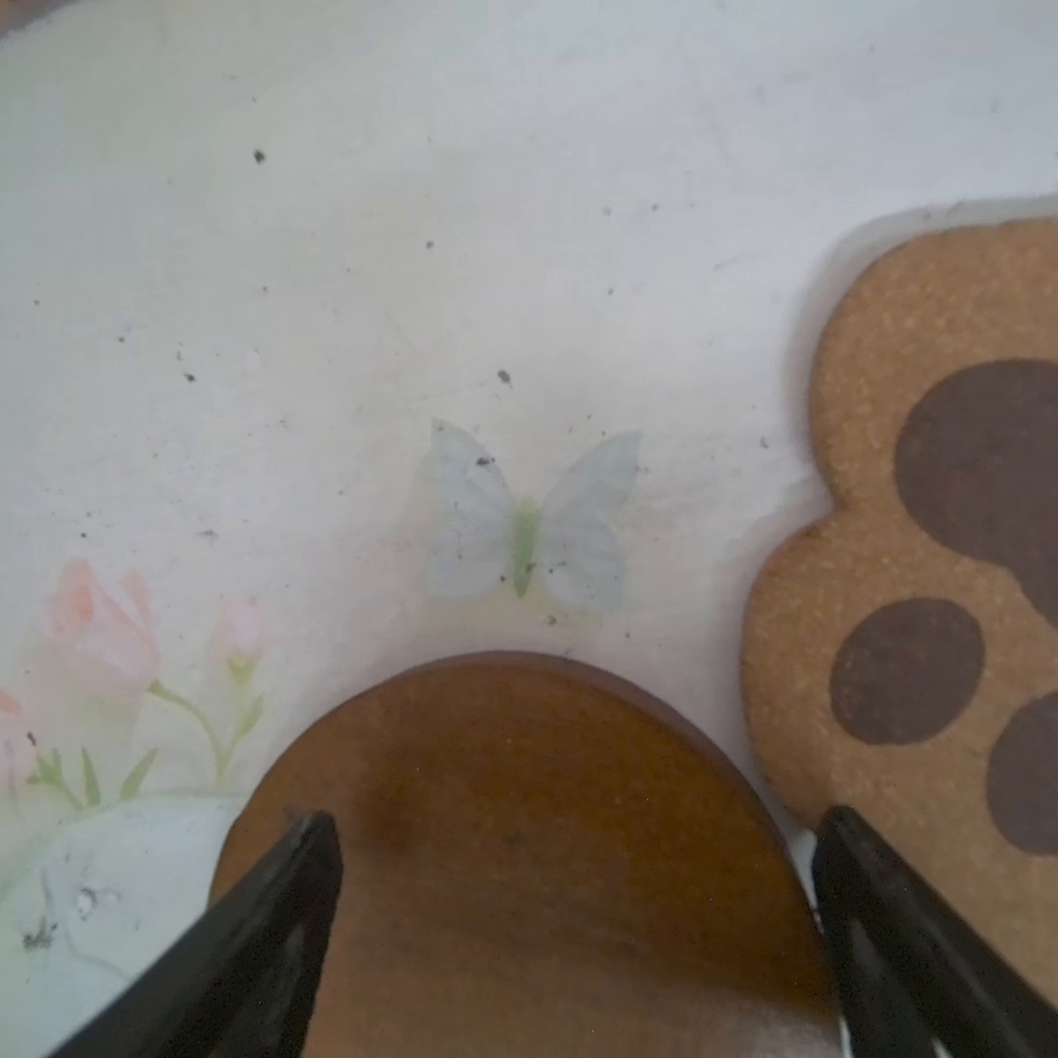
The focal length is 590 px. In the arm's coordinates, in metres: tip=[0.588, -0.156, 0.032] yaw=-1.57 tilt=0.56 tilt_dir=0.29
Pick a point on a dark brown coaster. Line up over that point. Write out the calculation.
Dark brown coaster: at (574, 905)
Spot straight below the gripper: (574, 853)
Error right in the image ≈ 0.000 m
Error up in the image ≈ -0.007 m
Image right, in the arm's axes = (cos(yaw), sin(yaw)) = (cos(-1.57), sin(-1.57)) = (0.001, -1.000)
Image up, in the arm's axes = (-sin(yaw), cos(yaw)) = (1.000, 0.001)
Move = error right × image right + error up × image up = 0.000 × (0.001, -1.000) + (-0.007) × (1.000, 0.001) = (-0.007, 0.000) m
Goal = tip + move = (0.588, -0.156) + (-0.007, 0.000) = (0.581, -0.156) m
Distance to move = √((-0.007)² + 0.000²) = 0.007 m
Lined up before moving (within 0.02 m)? 0.007 < 0.02, so yes
